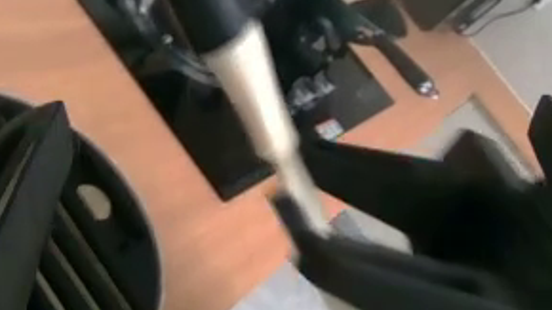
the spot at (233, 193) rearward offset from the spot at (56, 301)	47.1 centimetres
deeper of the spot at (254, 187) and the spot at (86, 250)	the spot at (254, 187)
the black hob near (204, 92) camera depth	78.7 centimetres
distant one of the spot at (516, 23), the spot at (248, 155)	the spot at (516, 23)
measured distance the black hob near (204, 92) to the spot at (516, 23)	122.4 centimetres
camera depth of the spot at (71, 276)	24.4 centimetres
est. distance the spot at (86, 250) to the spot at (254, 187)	50.7 centimetres
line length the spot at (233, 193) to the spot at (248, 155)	7.5 centimetres
